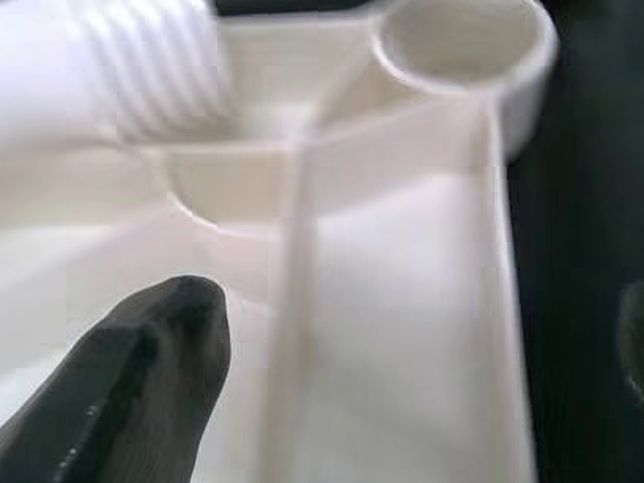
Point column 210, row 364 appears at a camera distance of 97mm.
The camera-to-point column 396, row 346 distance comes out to 178mm.
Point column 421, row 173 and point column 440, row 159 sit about 7mm from each other.
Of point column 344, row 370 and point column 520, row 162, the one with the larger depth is point column 520, row 162.
